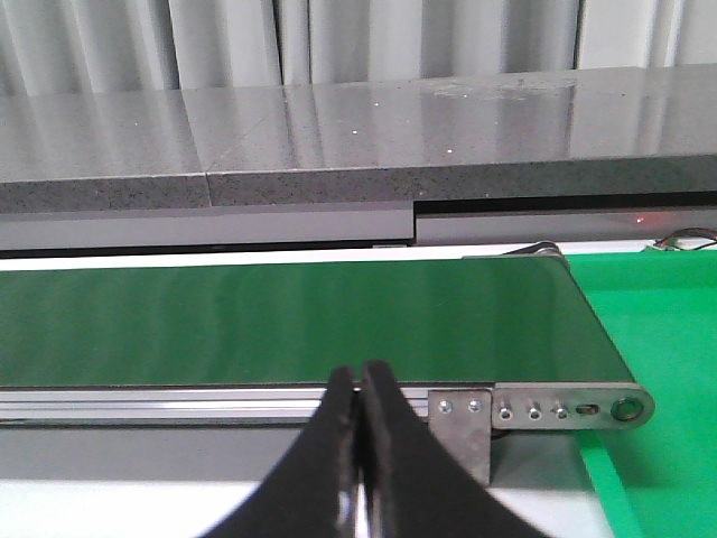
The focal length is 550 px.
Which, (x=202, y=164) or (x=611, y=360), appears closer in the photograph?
(x=611, y=360)

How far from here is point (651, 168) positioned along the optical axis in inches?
21.84

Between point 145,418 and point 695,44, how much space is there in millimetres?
1223

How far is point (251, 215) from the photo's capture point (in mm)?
620

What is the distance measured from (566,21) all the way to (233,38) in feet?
2.22

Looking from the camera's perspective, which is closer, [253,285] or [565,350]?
[565,350]

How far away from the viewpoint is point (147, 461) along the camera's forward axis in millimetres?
355

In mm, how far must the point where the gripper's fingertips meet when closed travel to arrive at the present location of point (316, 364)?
207

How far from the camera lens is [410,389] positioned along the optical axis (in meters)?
0.30

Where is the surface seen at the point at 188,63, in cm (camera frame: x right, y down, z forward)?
(-35.6, -41.2, 118.9)

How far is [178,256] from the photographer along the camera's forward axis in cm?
64.0

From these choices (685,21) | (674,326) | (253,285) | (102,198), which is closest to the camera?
(253,285)

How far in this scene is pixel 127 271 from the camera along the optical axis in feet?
1.45

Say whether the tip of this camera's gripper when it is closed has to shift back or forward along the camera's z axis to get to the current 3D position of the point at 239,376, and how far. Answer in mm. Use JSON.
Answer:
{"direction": "forward", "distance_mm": 197}

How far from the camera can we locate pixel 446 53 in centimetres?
118.2

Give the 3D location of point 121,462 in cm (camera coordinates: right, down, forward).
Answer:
(-14.9, 13.2, 35.5)

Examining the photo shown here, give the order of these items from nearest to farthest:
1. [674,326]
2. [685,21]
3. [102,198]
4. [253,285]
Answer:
[253,285], [674,326], [102,198], [685,21]

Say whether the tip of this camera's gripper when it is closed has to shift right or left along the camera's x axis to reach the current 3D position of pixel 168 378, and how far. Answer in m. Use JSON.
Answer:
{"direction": "left", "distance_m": 0.109}

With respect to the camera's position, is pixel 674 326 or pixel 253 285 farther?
pixel 674 326

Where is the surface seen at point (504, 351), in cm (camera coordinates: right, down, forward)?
(8.6, 5.5, 31.8)

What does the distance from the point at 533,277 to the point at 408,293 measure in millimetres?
91

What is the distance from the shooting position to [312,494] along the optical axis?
0.07 meters

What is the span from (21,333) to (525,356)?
323 millimetres

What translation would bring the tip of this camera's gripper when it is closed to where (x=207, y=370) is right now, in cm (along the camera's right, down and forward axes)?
(-8.8, 3.4, 20.3)

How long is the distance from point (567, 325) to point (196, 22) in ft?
3.53

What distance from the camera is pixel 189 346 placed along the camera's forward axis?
13.51 inches

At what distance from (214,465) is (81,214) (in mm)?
404
